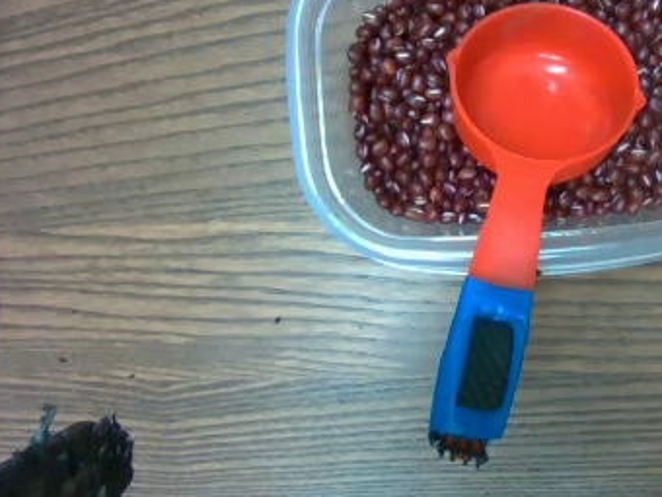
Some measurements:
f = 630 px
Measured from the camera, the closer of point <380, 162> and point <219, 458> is point <380, 162>.
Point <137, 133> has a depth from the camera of 31.0 centimetres.
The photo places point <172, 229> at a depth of 30.7 centimetres.
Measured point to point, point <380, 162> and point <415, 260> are 5.4 centimetres apart.
